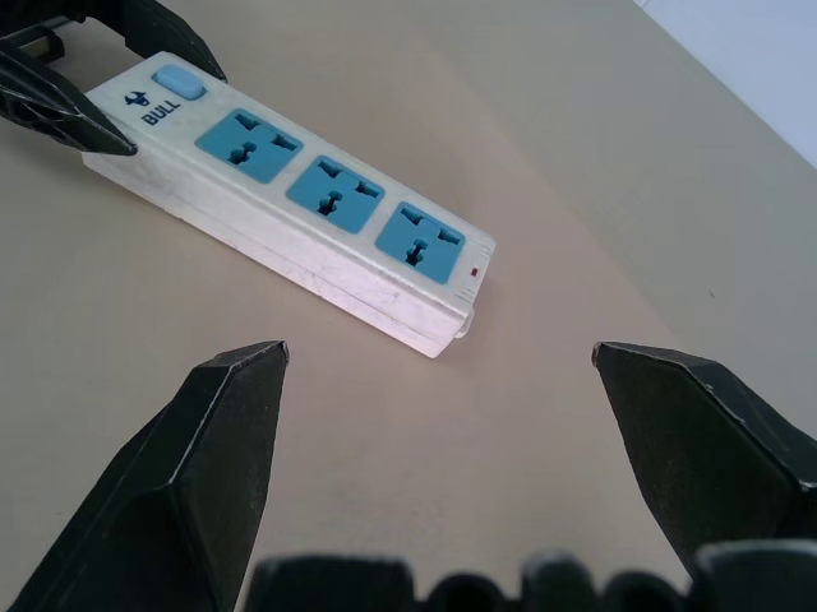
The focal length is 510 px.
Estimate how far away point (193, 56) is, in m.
0.237
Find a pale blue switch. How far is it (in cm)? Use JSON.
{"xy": [171, 77], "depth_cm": 21.8}
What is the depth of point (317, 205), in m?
0.213
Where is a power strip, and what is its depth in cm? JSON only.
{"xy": [222, 162], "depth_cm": 20.7}
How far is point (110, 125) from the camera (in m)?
0.192
